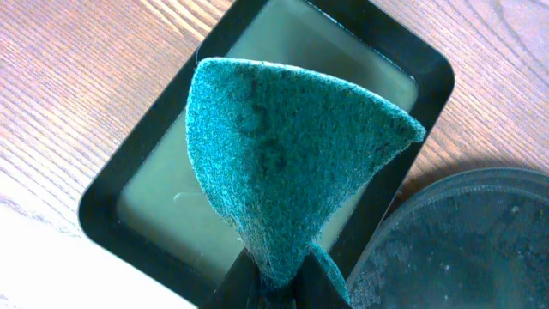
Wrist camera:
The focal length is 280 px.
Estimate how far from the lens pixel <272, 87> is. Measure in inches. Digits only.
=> 2.6
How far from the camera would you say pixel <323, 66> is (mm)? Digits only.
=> 258
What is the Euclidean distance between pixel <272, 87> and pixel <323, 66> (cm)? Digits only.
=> 20.7
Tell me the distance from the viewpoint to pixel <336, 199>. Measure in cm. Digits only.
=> 7.2
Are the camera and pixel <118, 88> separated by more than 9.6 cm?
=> Yes
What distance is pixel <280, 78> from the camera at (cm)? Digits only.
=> 6.6
